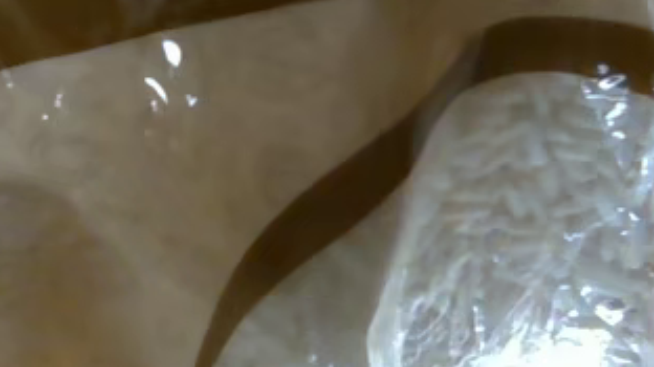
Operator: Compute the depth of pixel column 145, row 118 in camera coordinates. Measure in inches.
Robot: It's roughly 2.2 inches from the lens.
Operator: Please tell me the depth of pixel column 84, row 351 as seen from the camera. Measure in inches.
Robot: Looks like 2.4 inches.
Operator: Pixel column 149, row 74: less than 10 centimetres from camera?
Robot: Yes.
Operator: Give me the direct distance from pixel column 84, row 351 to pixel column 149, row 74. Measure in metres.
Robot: Roughly 0.026 metres in a straight line.
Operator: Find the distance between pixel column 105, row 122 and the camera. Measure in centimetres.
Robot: About 5.5 centimetres.
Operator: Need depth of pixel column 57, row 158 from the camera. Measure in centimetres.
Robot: Estimated at 5.6 centimetres.
